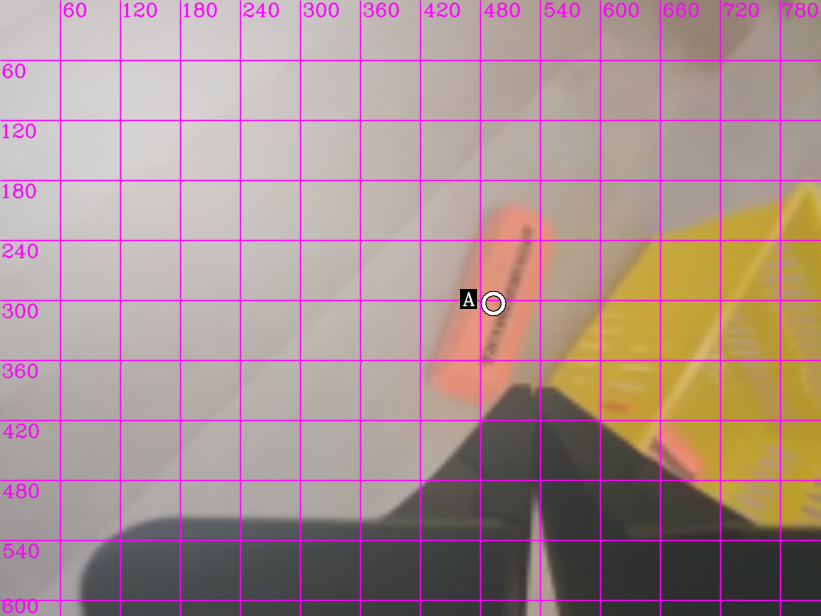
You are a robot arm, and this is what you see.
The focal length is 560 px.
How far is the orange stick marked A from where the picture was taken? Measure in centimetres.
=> 16.1
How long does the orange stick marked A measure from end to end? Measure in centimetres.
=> 5.9
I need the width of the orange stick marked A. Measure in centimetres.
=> 2.3
